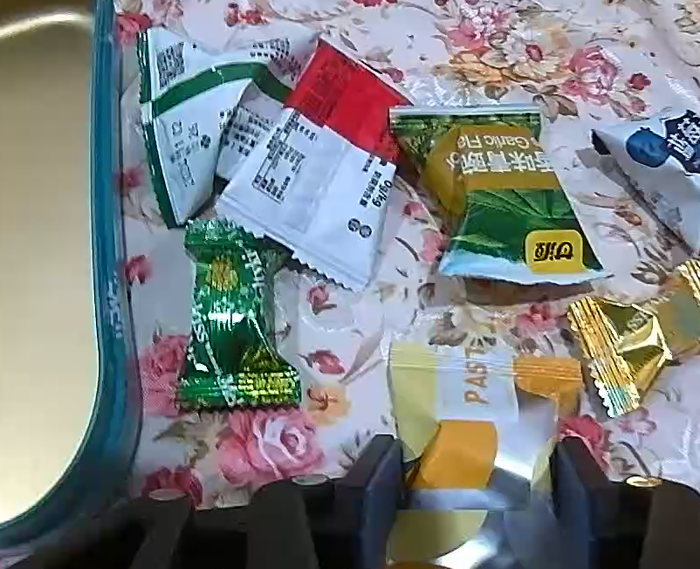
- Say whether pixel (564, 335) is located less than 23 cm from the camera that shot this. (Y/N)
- Y.
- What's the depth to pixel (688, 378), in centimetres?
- Pixel (688, 378) has a depth from the camera of 17.4 cm.
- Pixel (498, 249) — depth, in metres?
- The camera is separated from pixel (498, 249) by 0.172 m.
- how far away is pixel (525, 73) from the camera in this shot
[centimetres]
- Pixel (525, 73) appears at a camera distance of 22.7 cm.
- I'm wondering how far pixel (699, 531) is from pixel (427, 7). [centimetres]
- Pixel (427, 7) and pixel (699, 531) sit about 21.8 cm from each other.
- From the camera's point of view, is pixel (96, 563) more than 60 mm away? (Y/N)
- Y.
